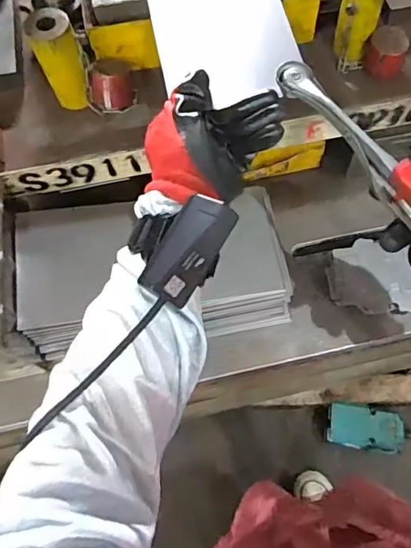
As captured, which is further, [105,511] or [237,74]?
[237,74]

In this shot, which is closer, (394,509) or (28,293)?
(28,293)

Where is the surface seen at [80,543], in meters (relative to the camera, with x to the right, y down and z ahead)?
(-0.064, 0.141, 0.290)

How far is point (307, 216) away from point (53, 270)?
0.301 metres

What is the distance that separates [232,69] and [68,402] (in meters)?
0.295

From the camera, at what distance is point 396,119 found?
21.13 inches

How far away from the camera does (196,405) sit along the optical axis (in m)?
1.311

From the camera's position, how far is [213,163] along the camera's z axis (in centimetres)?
37.5

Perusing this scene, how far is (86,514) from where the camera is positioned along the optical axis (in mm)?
296

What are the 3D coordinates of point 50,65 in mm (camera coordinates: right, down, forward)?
(-143, -196, 472)

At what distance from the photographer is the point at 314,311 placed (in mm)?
564

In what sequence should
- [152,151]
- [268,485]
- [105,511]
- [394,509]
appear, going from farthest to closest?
[268,485] > [394,509] > [152,151] > [105,511]

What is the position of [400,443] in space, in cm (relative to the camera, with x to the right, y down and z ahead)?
(50.0, 42.8, 129.8)

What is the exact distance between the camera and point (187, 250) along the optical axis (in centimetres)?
31.3

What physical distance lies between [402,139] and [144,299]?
0.392m

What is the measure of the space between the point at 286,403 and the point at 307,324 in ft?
2.788

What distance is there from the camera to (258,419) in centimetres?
135.6

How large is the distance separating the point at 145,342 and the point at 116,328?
2.1cm

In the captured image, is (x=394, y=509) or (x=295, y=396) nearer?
(x=394, y=509)

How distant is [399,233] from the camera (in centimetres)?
37.2

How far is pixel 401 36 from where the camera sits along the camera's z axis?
485 mm

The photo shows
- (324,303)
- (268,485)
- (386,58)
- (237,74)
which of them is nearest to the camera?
(237,74)

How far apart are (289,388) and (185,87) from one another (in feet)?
3.582
